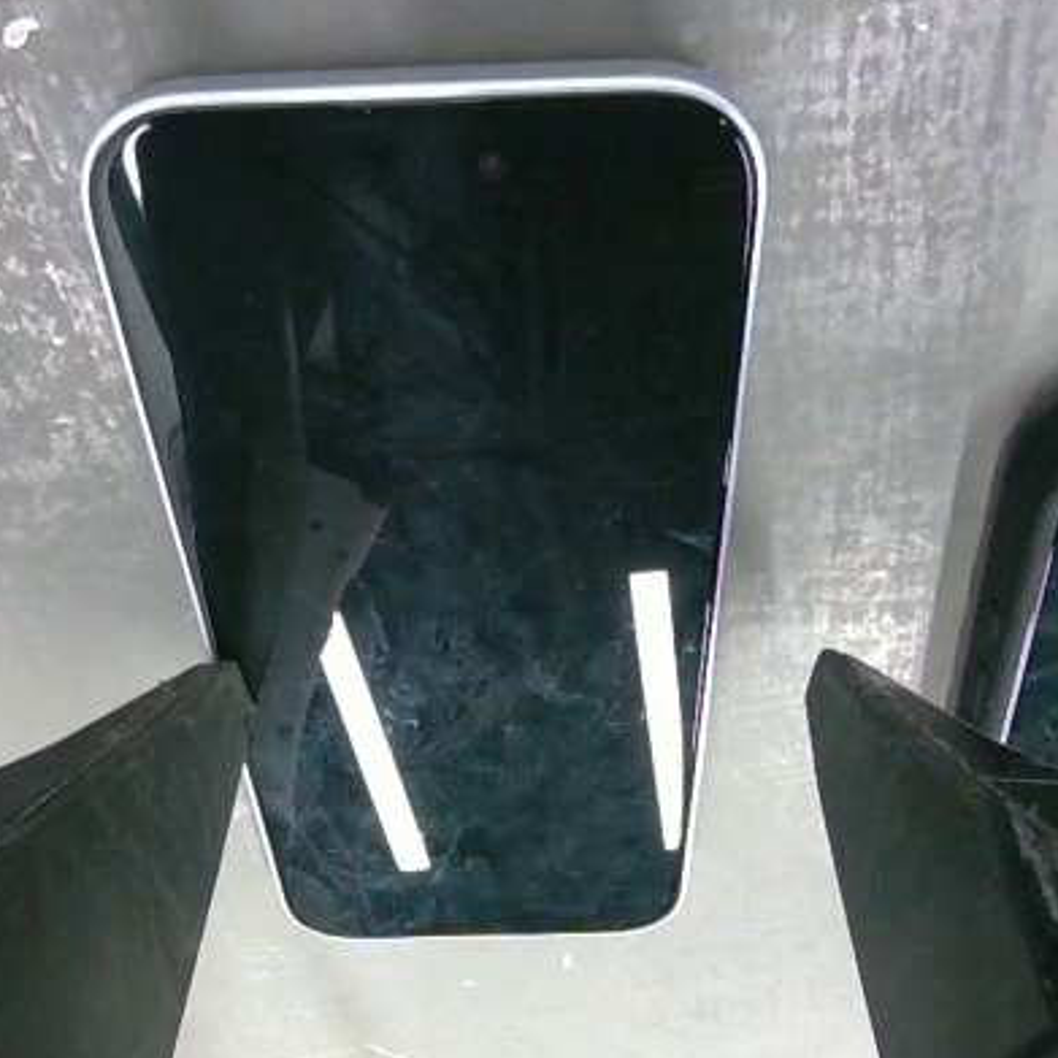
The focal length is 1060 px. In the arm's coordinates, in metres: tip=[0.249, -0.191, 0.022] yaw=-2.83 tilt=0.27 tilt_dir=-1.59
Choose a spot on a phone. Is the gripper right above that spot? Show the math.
Phone: pixel (431, 309)
Going straight down, the gripper lands at: (521, 683)
Gap right in the picture ≈ -0.009 m
Gap up in the picture ≈ 0.057 m
Picture right, in the arm's axes = (cos(yaw), sin(yaw)) = (cos(-2.83), sin(-2.83)) = (-0.952, -0.307)
Picture up, in the arm's axes = (-sin(yaw), cos(yaw)) = (0.307, -0.952)
Move = gap right * picture right + gap up * picture up = -0.009 * (-0.952, -0.307) + 0.057 * (0.307, -0.952) = (0.026, -0.052) m
New position = tip + move = (0.249, -0.191) + (0.026, -0.052) = (0.275, -0.243) m
Distance to move = sqrt(0.026^2 + (-0.052)^2) = 0.058 m
Lined up (within 0.02 m)? 0.058 >= 0.02, so no
